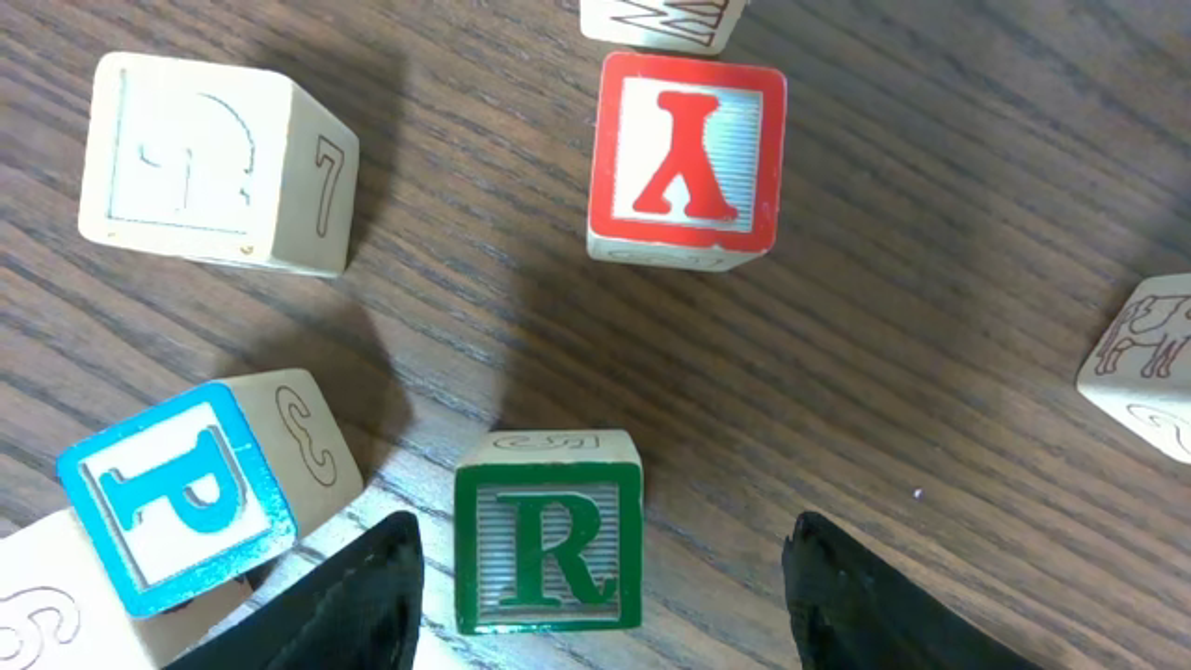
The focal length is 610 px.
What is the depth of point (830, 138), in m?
0.127
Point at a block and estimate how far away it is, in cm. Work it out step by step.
Position in the image: (220, 168)
Edge pixels: (208, 262), (233, 68)
Apparent span = sqrt((233 - 208)**2 + (262 - 68)**2) = 196 px
Actual span ~ 3.1 cm
Depth = focal length * actual span / apparent span = 610 * 3.1 / 196 = 9.6 cm
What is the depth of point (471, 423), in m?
0.126
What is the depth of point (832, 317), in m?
0.128
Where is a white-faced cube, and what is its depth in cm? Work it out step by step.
Position in the image: (209, 481)
Edge pixels: (171, 399), (254, 564)
Apparent span = sqrt((254 - 171)**2 + (564 - 399)**2) = 185 px
Actual span ~ 2.9 cm
Depth = focal length * actual span / apparent span = 610 * 2.9 / 185 = 9.6 cm
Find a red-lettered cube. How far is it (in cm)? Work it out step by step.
Position in the image: (693, 112)
Edge pixels: (594, 154), (781, 173)
Apparent span = sqrt((781 - 594)**2 + (173 - 154)**2) = 188 px
Actual span ~ 3.0 cm
Depth = focal length * actual span / apparent span = 610 * 3.0 / 188 = 9.7 cm
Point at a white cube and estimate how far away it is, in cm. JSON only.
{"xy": [1136, 375], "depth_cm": 11.6}
